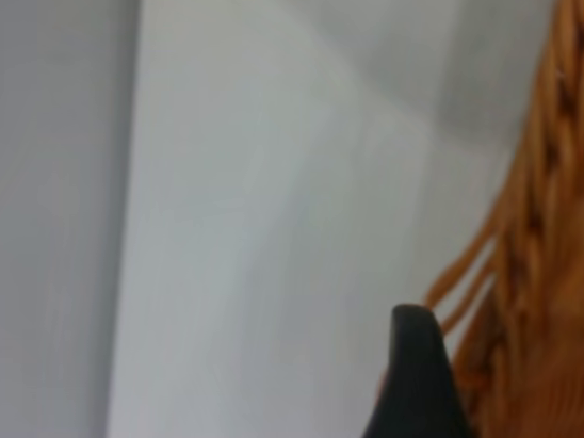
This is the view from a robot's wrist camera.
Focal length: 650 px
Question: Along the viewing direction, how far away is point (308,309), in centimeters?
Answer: 28.4 centimeters.

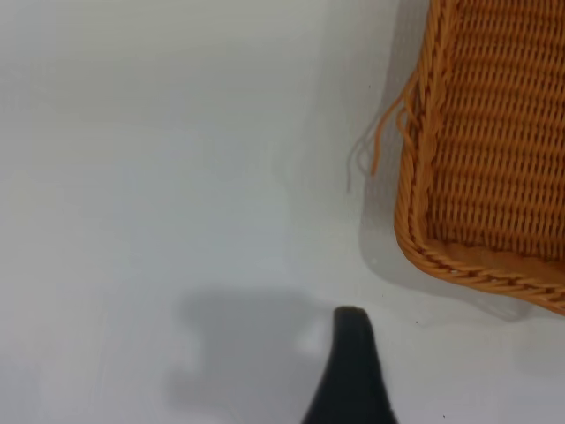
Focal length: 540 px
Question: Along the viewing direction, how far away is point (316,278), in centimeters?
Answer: 43.2 centimeters.

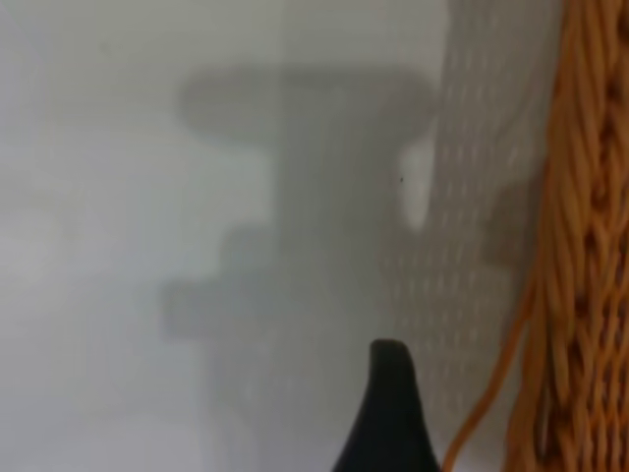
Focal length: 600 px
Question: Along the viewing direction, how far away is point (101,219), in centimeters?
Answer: 23.0 centimeters.

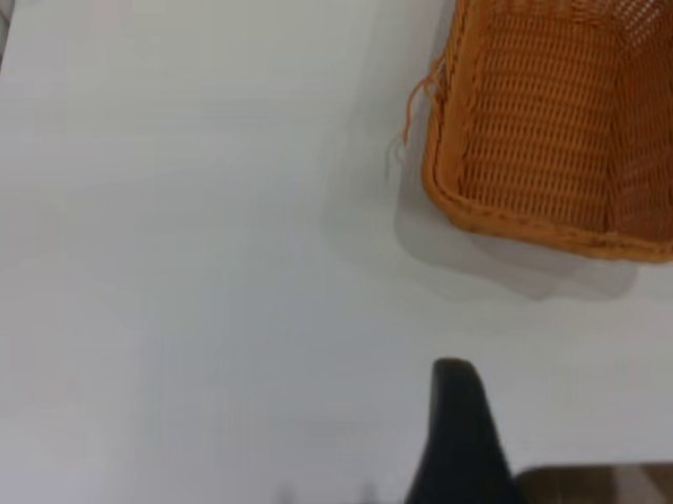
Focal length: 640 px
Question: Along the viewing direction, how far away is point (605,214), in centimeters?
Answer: 55.4 centimeters.

